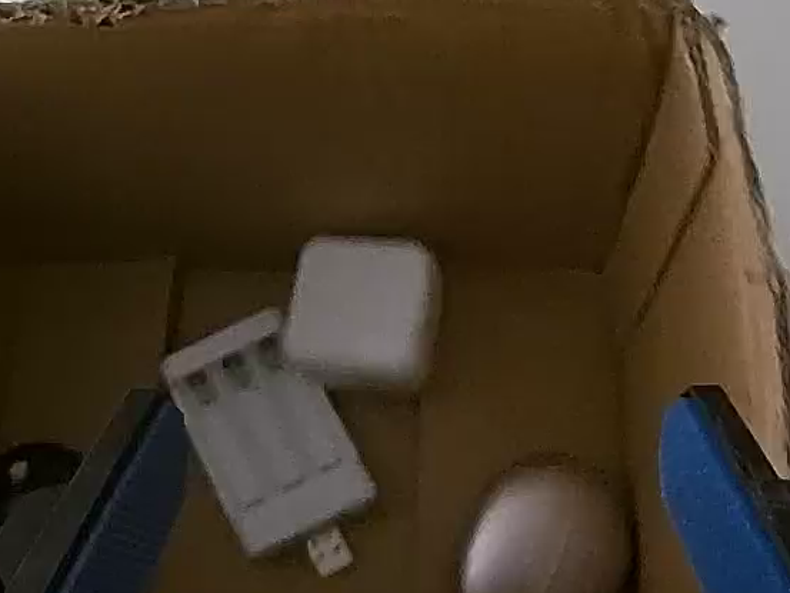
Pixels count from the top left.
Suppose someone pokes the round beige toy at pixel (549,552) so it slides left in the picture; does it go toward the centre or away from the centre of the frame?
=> Toward the centre.
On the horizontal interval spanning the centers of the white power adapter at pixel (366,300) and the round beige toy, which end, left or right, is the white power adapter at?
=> Left.
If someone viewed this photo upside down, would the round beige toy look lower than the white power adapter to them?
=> No.
